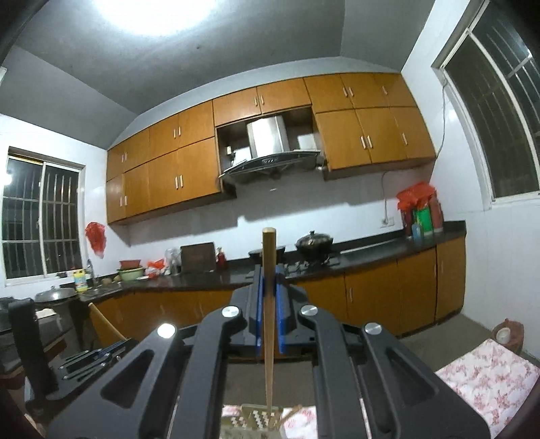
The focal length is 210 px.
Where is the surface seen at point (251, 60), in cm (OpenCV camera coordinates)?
(-16.4, -157.0, 159.3)

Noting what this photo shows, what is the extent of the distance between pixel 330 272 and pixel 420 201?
1.113 m

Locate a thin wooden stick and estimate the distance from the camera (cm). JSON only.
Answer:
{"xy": [269, 321], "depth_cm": 11.4}

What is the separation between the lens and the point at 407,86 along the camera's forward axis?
56.46 inches

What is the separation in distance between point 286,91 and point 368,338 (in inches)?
79.08

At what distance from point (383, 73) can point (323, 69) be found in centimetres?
64.9

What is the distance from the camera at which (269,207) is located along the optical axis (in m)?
2.019

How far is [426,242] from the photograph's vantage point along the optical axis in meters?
1.292

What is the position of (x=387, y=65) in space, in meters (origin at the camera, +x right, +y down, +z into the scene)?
(1.243, -1.620, 1.440)

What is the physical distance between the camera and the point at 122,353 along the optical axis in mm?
151

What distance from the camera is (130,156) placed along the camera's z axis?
75.67 inches

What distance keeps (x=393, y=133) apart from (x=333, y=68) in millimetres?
868

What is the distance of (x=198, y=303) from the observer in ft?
4.928

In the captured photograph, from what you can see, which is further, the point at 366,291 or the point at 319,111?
the point at 319,111

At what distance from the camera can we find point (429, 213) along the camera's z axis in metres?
1.509

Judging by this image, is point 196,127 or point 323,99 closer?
point 323,99

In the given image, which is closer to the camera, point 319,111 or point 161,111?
point 319,111

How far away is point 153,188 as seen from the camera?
184.3 cm
